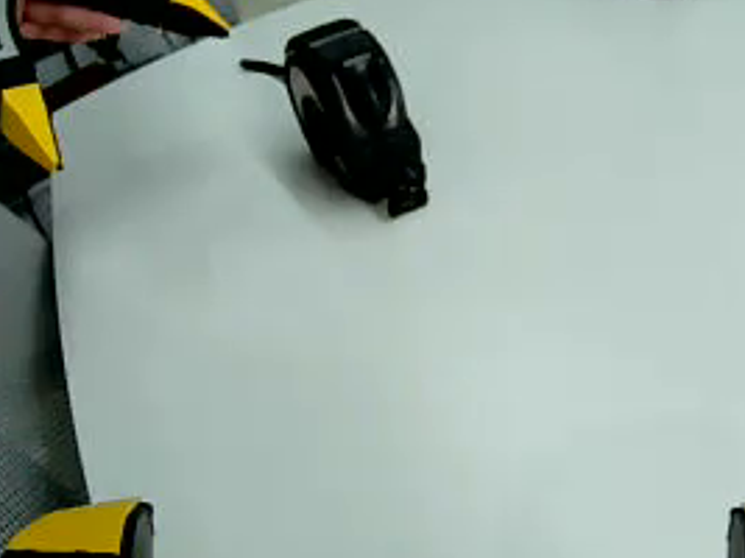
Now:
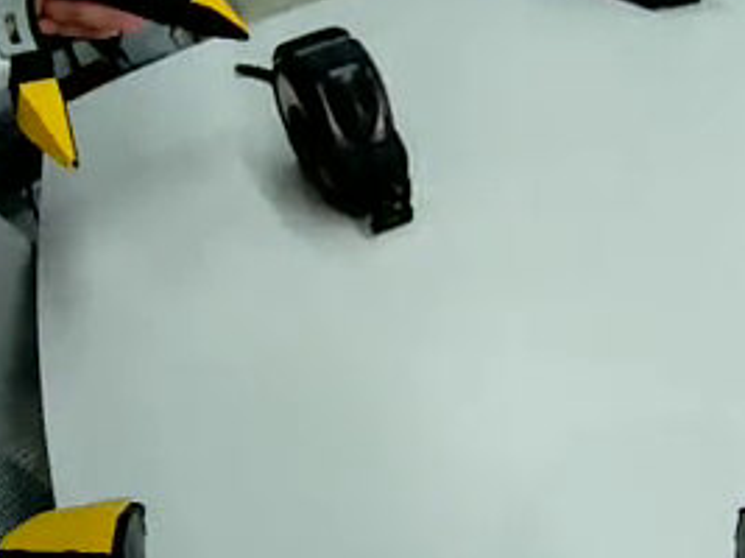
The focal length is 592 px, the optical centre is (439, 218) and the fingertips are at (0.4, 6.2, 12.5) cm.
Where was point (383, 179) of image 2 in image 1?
[397, 165]
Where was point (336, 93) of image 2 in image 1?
[351, 82]
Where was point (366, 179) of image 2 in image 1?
[380, 166]
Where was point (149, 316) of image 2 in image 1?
[170, 307]
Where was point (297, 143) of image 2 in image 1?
[310, 134]
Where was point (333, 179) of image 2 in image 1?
[348, 167]
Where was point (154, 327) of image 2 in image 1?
[176, 318]
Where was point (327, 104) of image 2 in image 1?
[343, 94]
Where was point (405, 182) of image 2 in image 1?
[419, 166]
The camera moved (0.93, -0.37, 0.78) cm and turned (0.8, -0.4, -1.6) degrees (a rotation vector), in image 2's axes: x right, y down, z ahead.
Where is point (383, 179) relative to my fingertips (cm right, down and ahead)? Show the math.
In image 1: (397, 165)
Lens distortion: small
With the camera's turn undone = (397, 165) rotated by (-0.8, 0.4, 1.6) degrees = (403, 172)
Parallax in x = 403 - 383 = 20 px
Pixels from centre = 403 - 439 = -36 px
Depth = (focal length · move right - pixels from centre · move ahead) / parallax = (592 · 0.93 - (-36) · 0.78) / 20 = (550.56 - (-28.08)) / 20 = 578.64 / 20 = 28.9 cm
Right of the camera = (x - centre x) · depth / focal length = (383 - 439) · 28.9 / 592 = -2.7 cm
Down from the camera = (y - centre y) · depth / focal length = (179 - 218) · 28.9 / 592 = -1.9 cm
Offset = (right, down, depth) - fingertips = (-2.7, -1.9, 28.9) - (0.4, 6.2, 12.5) = (-3.1, -8.1, 16.4) cm
Would closing now pinch that exact spot? no
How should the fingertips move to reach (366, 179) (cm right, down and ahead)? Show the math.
In image 1: (380, 166)
Lens distortion: small
With the camera's turn undone = (380, 166) rotated by (-0.8, 0.4, 1.6) degrees = (386, 173)
Parallax in x = 386 - 366 = 20 px
Pixels from centre = 386 - 439 = -53 px
Depth = (focal length · move right - pixels from centre · move ahead) / parallax = (592 · 0.93 - (-53) · 0.78) / 20 = (550.56 - (-41.34)) / 20 = 591.9 / 20 = 29.6 cm
Right of the camera = (x - centre x) · depth / focal length = (366 - 439) · 29.6 / 592 = -3.7 cm
Down from the camera = (y - centre y) · depth / focal length = (179 - 218) · 29.6 / 592 = -2.0 cm
Offset = (right, down, depth) - fingertips = (-3.7, -2.0, 29.6) - (0.4, 6.2, 12.5) = (-4.1, -8.2, 17.1) cm
Would closing now pinch that exact spot? no
